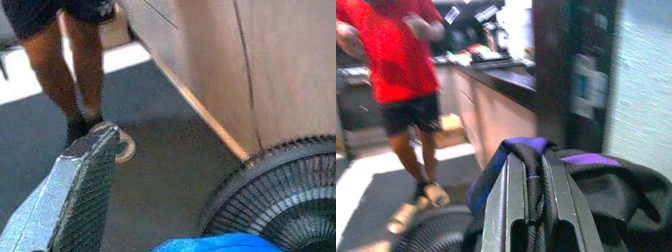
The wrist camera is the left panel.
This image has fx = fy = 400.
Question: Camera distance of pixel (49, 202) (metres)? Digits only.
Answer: 0.080

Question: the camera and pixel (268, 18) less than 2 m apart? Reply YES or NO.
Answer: YES

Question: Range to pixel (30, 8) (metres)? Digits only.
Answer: 1.045

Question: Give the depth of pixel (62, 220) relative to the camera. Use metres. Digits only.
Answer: 0.077

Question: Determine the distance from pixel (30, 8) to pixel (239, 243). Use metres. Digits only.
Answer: 0.898

